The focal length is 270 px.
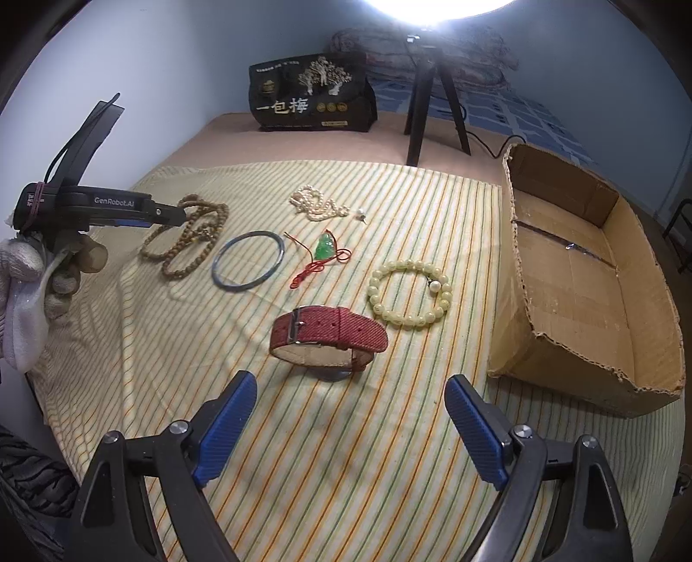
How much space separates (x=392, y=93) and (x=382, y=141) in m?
0.45

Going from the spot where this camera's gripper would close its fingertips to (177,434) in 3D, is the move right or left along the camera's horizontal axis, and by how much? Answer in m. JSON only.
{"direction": "left", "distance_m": 0.054}

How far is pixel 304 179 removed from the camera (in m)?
0.30

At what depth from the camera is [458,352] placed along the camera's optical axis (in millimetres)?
161

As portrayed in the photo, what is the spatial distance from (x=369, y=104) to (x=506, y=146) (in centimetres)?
25.0

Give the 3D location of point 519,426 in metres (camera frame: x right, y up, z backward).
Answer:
(0.057, -0.041, -0.067)

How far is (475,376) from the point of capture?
0.15 m

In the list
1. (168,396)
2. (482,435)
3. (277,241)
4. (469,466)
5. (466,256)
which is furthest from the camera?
(277,241)

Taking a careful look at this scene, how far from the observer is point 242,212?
269mm

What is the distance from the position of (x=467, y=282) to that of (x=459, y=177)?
168 millimetres

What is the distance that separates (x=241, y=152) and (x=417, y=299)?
39.5cm

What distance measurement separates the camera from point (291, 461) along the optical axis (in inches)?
5.21

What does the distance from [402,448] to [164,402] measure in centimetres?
17.0

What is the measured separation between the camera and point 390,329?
0.578 ft

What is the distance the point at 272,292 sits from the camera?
20.0 cm

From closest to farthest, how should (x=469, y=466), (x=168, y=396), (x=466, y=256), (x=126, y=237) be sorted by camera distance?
(x=469, y=466), (x=168, y=396), (x=466, y=256), (x=126, y=237)

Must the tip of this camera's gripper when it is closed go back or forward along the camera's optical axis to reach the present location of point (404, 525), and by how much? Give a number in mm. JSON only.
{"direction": "back", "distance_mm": 24}

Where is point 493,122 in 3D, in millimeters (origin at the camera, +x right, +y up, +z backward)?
(362, 445, -478)

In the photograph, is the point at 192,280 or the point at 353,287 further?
the point at 192,280

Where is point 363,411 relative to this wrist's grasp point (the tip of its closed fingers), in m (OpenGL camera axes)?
(0.008, -0.029, -0.018)

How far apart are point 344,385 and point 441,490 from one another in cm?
8.8

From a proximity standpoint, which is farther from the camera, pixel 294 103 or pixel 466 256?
pixel 294 103

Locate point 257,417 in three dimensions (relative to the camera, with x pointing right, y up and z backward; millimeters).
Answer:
(-57, -73, -148)

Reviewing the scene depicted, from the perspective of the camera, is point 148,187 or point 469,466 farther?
point 148,187

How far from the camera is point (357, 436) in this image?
139mm

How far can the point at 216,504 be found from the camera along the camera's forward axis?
115mm

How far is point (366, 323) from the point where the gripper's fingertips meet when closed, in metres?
0.03
